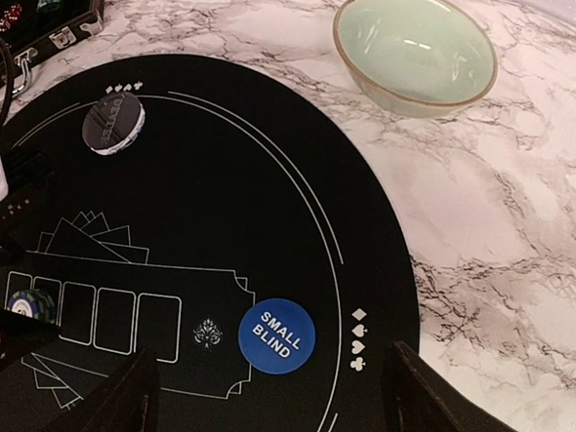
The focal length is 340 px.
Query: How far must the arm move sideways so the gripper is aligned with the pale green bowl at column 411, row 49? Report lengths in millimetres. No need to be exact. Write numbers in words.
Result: right one hundred thirteen millimetres
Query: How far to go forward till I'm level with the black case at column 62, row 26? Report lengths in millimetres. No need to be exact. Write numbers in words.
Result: two hundred ninety-two millimetres
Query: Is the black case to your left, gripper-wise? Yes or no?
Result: yes
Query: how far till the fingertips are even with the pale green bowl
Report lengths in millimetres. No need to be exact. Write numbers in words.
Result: one hundred ninety-eight millimetres
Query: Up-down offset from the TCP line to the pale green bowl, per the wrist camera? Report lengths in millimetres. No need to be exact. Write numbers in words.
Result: up ninety millimetres
